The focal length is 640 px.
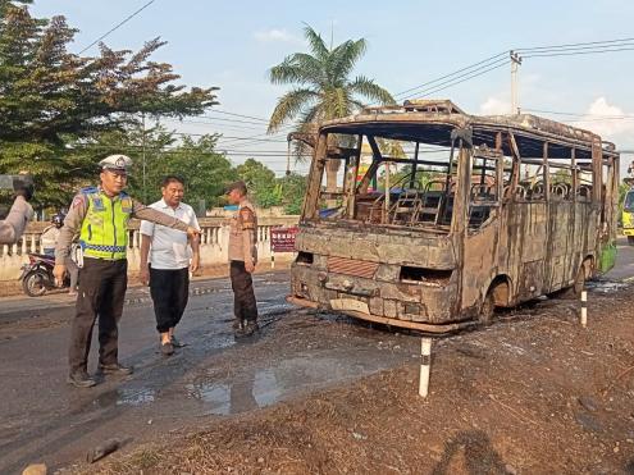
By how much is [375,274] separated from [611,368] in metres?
3.28

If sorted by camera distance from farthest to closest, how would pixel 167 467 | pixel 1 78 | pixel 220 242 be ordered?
pixel 220 242 → pixel 1 78 → pixel 167 467

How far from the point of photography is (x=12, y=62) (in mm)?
16211

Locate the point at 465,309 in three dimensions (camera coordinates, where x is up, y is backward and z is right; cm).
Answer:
(-85, -746, 175)

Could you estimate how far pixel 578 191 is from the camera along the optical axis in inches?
419

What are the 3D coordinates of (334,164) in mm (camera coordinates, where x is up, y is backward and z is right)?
(1068, -9334, 264)

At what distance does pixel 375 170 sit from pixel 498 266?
2.76m

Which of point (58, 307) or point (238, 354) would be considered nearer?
point (238, 354)

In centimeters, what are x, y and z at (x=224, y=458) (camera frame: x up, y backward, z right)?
(-137, -397, -57)

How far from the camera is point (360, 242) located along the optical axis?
24.8ft

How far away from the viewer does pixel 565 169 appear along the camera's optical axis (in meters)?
10.1

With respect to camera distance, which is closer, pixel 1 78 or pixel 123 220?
pixel 123 220

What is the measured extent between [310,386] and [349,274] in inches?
84.4

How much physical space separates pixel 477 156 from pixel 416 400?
3.35 meters

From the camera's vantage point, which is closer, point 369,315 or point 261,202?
point 369,315

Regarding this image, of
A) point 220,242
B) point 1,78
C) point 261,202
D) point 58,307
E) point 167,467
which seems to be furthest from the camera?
point 261,202

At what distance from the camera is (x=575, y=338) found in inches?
328

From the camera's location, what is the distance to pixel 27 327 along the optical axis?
924 cm

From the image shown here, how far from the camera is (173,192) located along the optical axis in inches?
271

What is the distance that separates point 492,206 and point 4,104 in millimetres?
12365

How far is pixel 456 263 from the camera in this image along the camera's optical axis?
23.5 ft

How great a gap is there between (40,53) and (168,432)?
14695mm

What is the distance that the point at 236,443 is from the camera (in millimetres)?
4150
